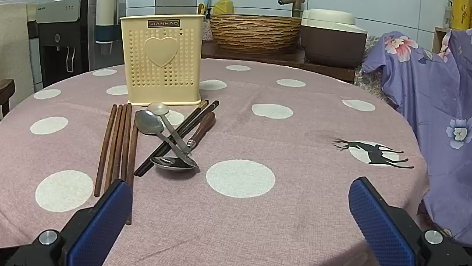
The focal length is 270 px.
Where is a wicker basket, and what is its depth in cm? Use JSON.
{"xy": [237, 33], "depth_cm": 95.8}
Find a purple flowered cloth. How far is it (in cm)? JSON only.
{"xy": [471, 88], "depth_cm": 71.8}
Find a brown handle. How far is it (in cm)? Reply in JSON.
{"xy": [208, 122], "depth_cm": 38.5}
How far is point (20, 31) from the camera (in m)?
0.84
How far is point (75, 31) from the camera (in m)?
0.85
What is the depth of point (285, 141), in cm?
35.6
